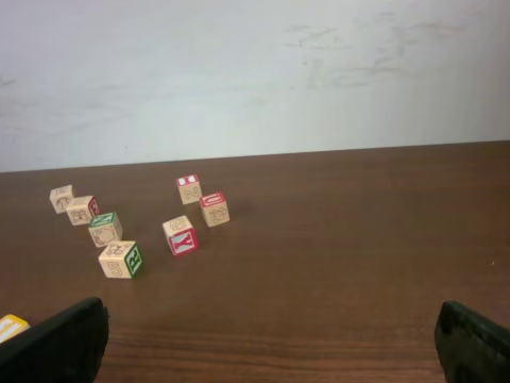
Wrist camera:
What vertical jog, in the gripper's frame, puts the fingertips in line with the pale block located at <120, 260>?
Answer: down by 14.5 centimetres
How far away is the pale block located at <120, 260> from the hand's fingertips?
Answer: 31.1 centimetres
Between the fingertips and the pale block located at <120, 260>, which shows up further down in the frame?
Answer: the fingertips
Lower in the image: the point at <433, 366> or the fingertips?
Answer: the point at <433, 366>
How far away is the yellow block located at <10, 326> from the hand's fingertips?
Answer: 30.8 centimetres
